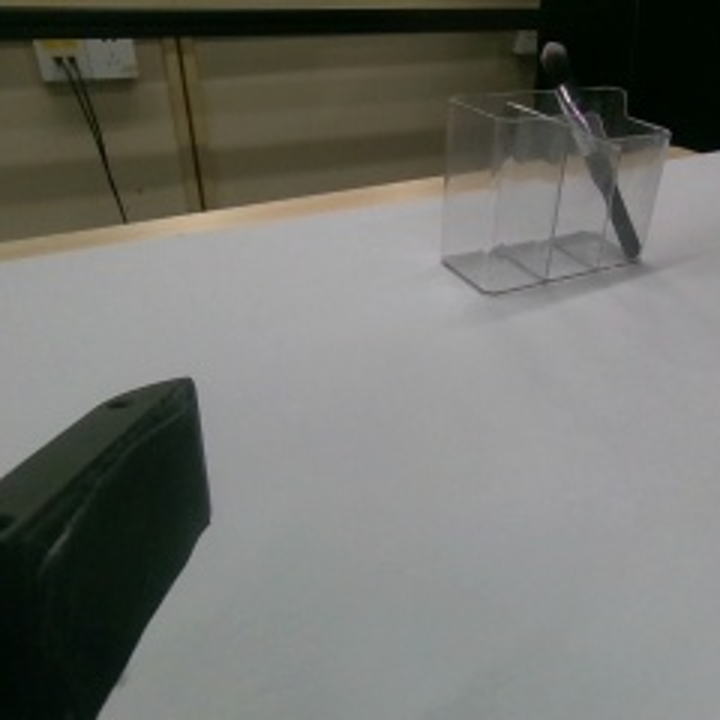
(1) Would the organizer at pixel (553, 178) make it through a 0.26 m-wide passage? Format: JSON
Solution: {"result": true}
(2) Estimate depth: the organizer at pixel (553, 178). [m] Format: JSON
Solution: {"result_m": 0.356}
